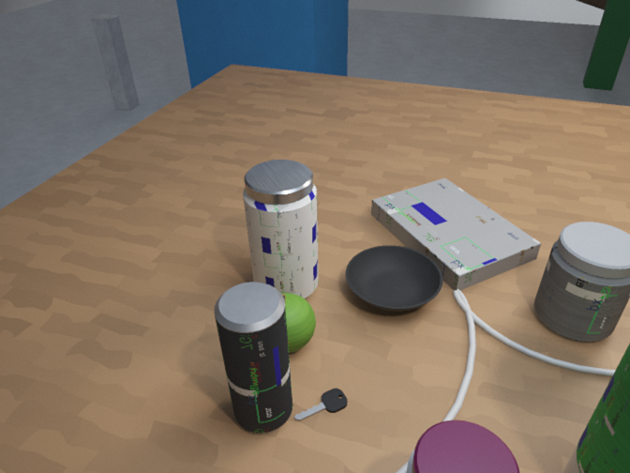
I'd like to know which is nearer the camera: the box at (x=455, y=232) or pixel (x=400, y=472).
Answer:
Pixel (x=400, y=472) is the nearer one.
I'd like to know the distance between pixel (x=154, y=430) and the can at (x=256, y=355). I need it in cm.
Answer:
~14.5 centimeters
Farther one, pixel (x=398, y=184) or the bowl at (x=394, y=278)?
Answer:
Farther: pixel (x=398, y=184)
